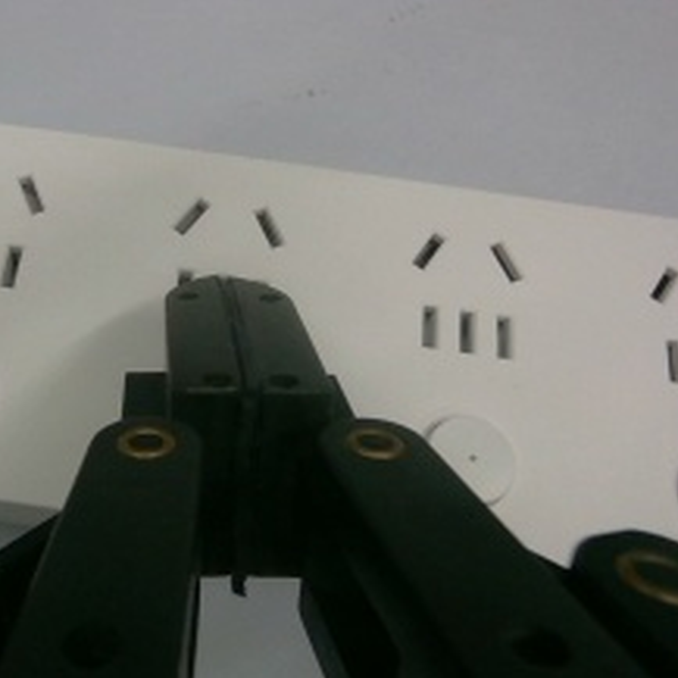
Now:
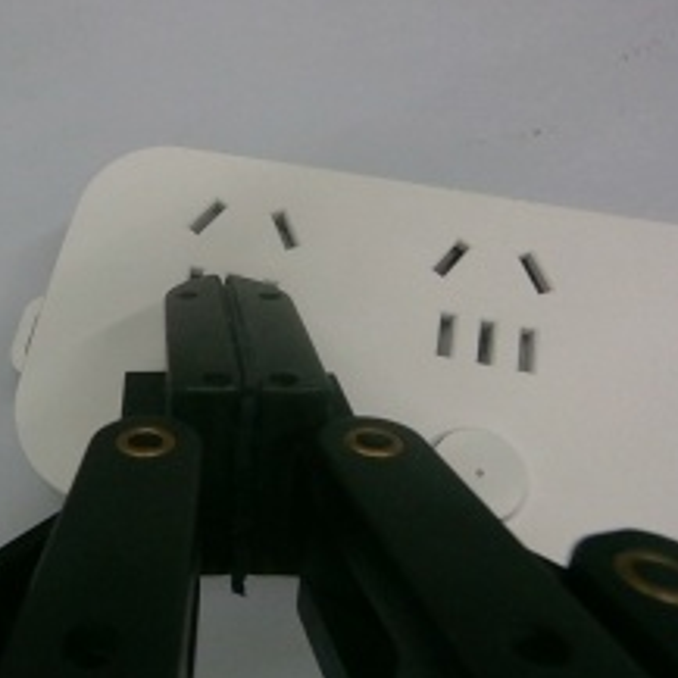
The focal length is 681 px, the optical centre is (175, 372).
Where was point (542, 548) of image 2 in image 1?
hidden
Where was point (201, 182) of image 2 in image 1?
out of view
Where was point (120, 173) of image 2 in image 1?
out of view
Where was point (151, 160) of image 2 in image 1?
out of view
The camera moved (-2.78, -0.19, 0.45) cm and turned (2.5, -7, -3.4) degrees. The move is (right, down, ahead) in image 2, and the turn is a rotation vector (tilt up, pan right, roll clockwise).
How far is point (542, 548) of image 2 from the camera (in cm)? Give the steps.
Same point in image 1: hidden, so can't triangulate
Estimated depth ≈ 9.9 cm
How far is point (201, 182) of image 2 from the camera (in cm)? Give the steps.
Same point in image 1: out of view, so can't triangulate
Estimated depth ≈ 12.5 cm
